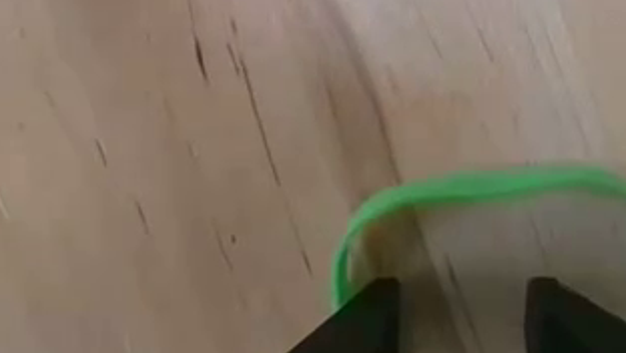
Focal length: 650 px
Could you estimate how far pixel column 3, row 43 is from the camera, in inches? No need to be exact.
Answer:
5
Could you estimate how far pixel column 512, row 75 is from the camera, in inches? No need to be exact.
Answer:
4
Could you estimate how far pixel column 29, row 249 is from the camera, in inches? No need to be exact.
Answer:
5
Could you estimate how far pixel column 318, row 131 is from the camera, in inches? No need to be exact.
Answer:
4
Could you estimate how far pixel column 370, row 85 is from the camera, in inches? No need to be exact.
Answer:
4
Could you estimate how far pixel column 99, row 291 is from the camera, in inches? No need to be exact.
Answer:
5
